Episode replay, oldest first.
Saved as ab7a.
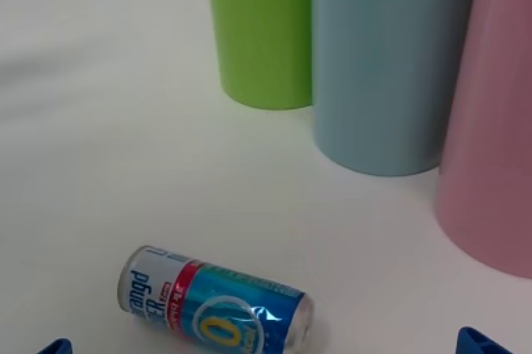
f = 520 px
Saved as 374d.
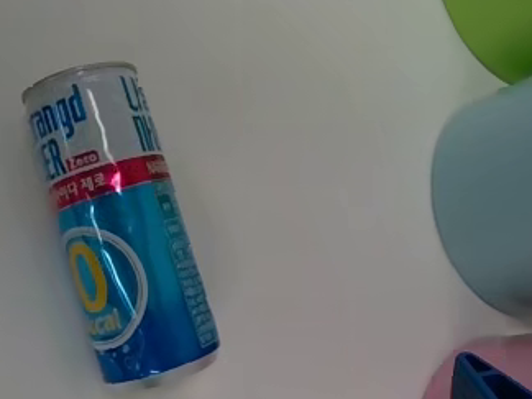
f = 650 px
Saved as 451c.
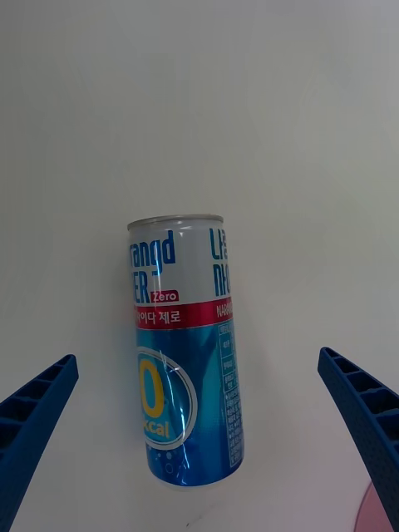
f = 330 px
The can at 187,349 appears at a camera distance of 154 millimetres.
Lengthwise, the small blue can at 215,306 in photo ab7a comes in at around 137 millimetres.
